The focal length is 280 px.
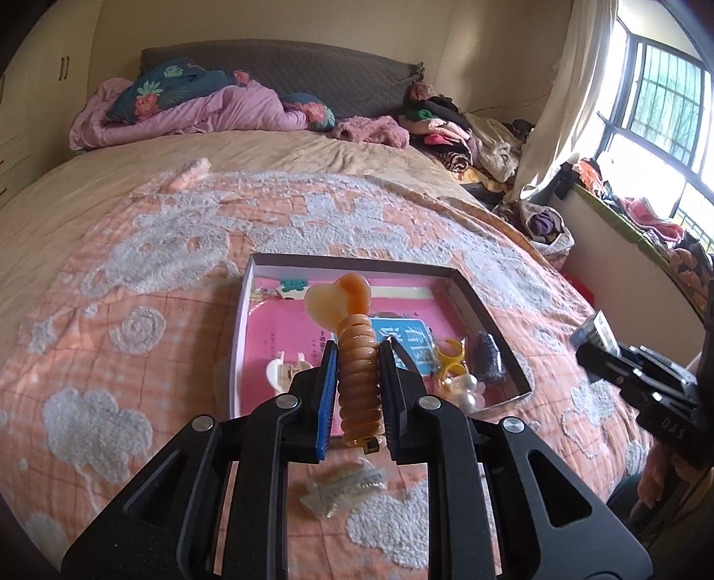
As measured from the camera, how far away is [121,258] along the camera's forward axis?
0.306m

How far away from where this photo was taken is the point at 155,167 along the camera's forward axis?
62.4 cm

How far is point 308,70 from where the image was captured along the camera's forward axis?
56.61 inches

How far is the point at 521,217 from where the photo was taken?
139.8 cm

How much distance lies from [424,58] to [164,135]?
6.372 feet

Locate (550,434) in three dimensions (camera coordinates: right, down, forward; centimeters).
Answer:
(23.7, 18.5, 23.7)

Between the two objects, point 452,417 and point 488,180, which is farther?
point 488,180

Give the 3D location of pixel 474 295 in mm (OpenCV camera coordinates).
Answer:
(169, 16, 368)

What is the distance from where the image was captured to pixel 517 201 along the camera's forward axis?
1.480 meters

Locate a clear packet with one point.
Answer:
[343, 486]

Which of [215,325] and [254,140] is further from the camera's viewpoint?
[254,140]

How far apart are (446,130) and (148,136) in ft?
5.373

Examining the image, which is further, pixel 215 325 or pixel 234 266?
pixel 234 266

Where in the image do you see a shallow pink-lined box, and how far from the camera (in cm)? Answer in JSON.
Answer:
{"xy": [482, 308], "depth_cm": 34.9}

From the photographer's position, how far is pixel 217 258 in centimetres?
35.2

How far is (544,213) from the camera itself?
1370mm

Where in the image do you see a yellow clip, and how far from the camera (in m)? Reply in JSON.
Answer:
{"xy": [451, 357], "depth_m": 0.293}

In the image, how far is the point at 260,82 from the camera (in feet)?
4.576

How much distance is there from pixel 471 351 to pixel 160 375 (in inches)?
13.59

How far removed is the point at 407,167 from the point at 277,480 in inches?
46.91
